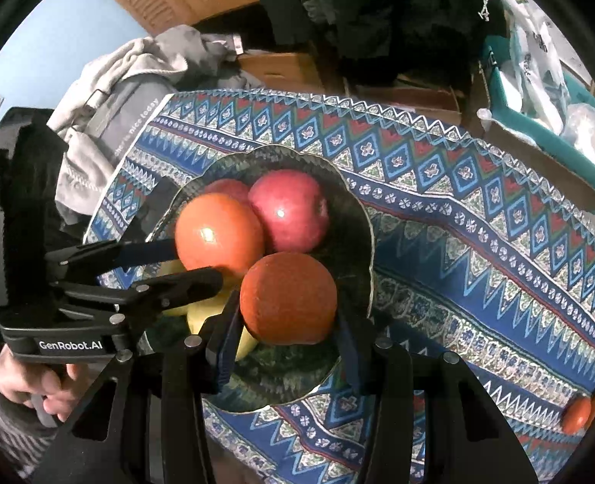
From the lens, the surface at (263, 252) is about 16.2 centimeters away.
Depth-wise, of the large orange at (218, 233) and the dark patterned bowl at (357, 220), the nearer is the large orange.
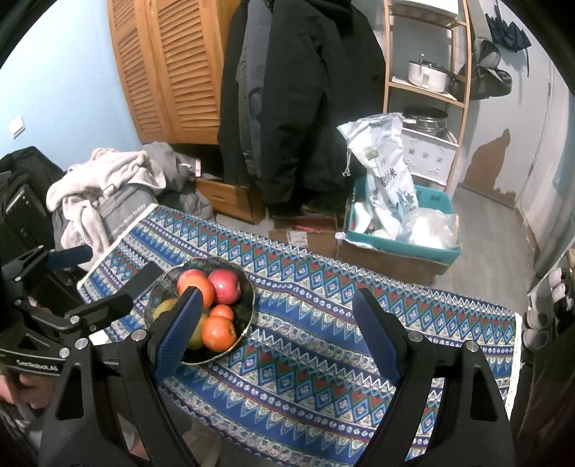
From the lens, the apples at (225, 285) is about 40.2 centimeters away.
Depth-wise, of the surface at (408, 298) and the surface at (257, 403), the nearer is the surface at (257, 403).
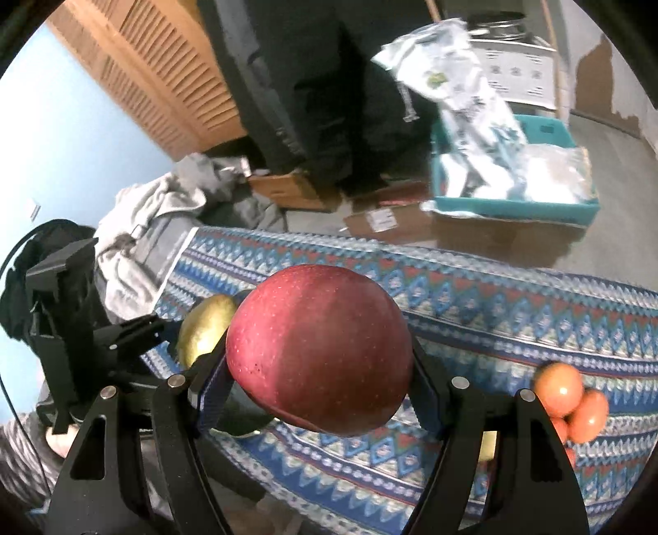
From the lens, the red apple at (318, 350) is about 7.3 centimeters away.
Depth-wise, of the surface at (513, 350) and the surface at (258, 344), the nearer is the surface at (258, 344).
